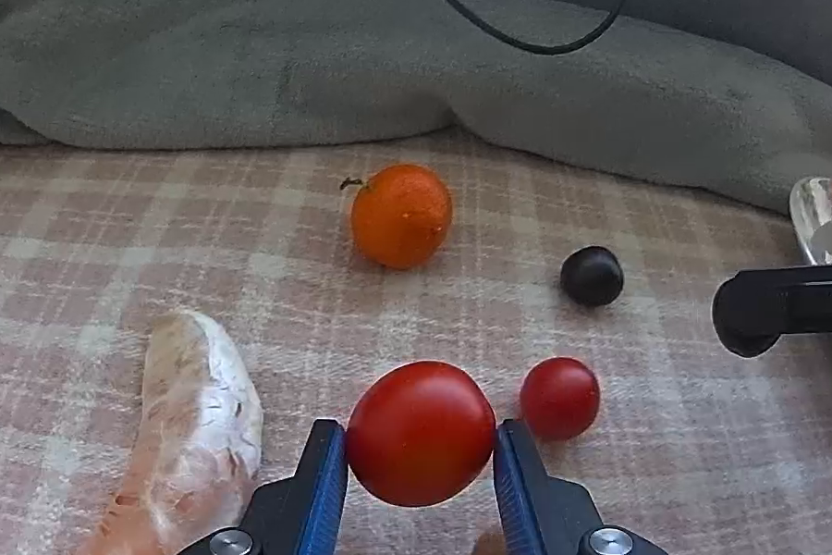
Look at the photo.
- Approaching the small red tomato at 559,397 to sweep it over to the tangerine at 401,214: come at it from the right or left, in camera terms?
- right
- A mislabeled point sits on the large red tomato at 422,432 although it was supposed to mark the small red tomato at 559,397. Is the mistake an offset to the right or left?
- left
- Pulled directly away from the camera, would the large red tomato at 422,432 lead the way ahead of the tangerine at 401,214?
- no
